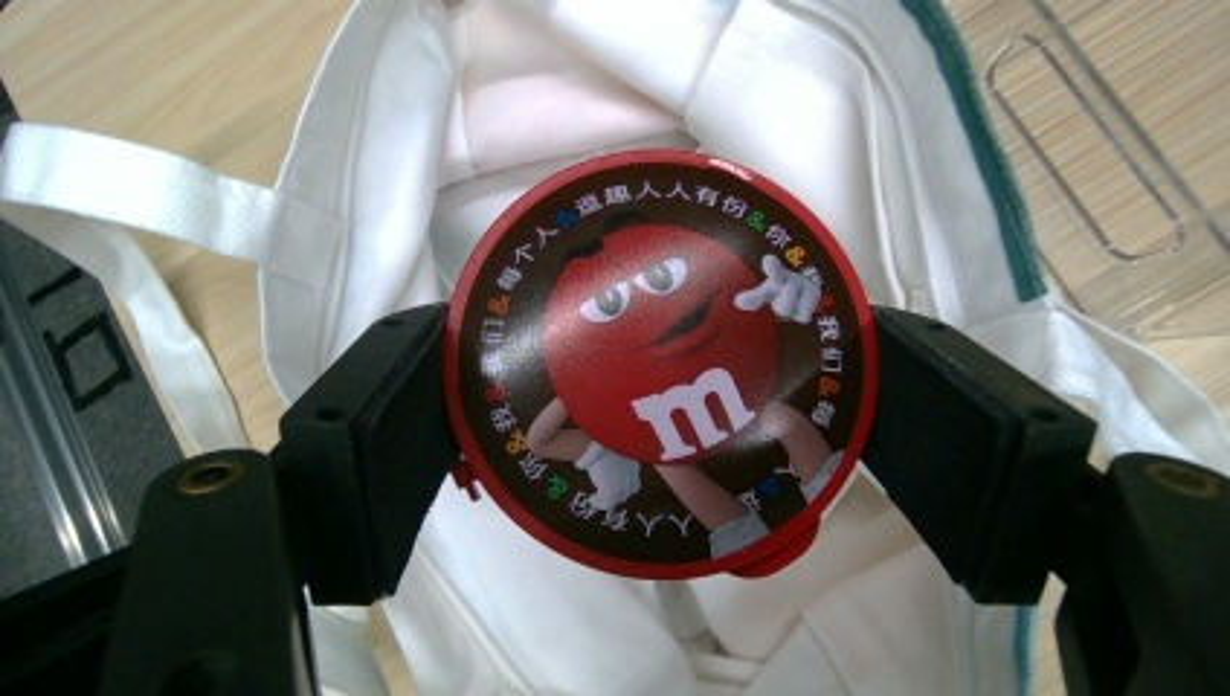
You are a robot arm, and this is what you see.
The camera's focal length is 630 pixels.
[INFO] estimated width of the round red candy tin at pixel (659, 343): 6cm
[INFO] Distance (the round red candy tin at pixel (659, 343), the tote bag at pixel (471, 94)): 21cm
